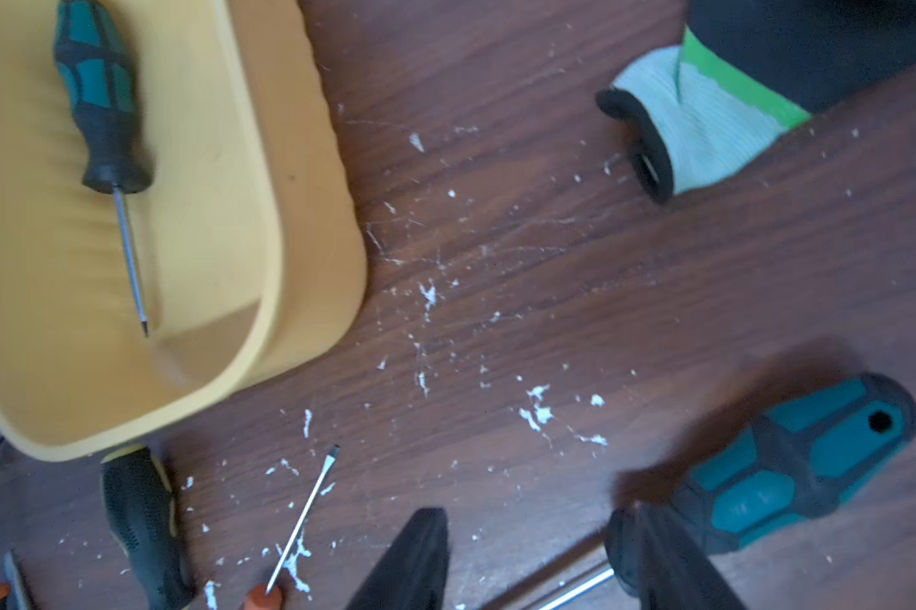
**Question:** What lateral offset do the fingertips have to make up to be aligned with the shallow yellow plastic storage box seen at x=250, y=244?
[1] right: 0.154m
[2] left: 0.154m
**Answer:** 2

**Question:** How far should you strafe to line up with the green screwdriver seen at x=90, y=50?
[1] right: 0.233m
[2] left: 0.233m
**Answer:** 2

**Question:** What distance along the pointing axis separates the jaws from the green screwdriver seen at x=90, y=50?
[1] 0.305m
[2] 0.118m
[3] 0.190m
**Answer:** 3

